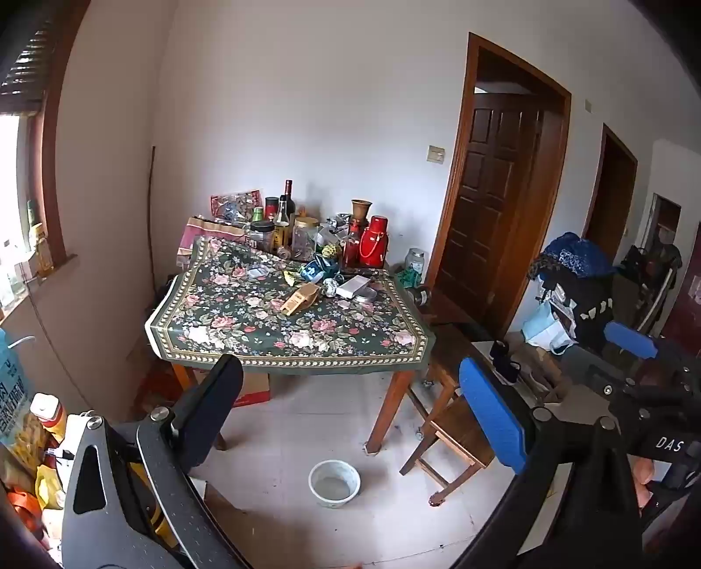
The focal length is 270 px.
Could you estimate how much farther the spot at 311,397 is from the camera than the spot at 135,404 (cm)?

Depth difference is 44.0 cm.

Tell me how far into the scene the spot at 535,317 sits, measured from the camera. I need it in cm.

Roughly 137.3 cm.

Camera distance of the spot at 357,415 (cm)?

I'd estimate 122.5 cm.

